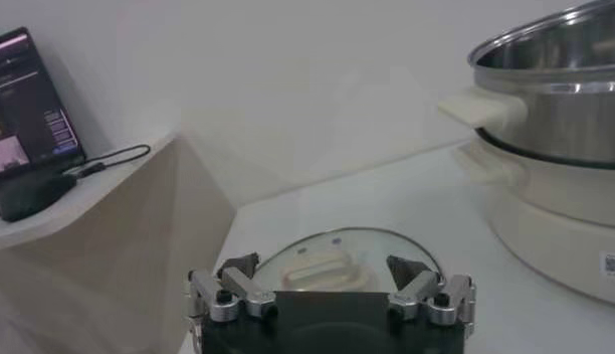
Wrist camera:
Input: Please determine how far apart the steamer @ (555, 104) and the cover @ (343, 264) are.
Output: 0.254 m
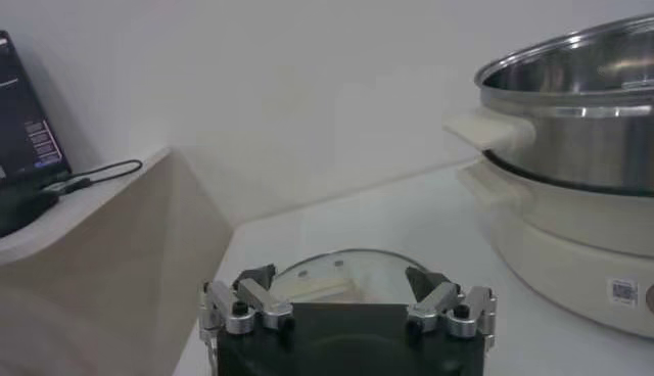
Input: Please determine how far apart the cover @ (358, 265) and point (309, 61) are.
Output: 0.354 m
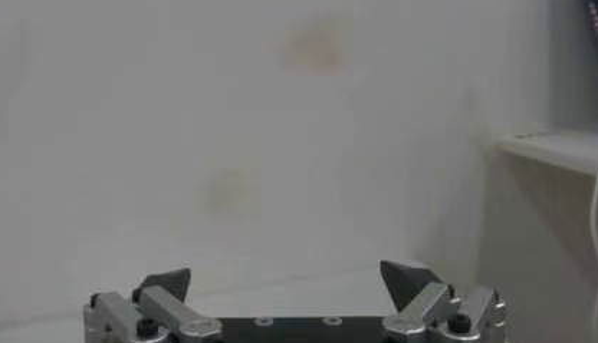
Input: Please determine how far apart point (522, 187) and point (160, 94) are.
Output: 0.537 m
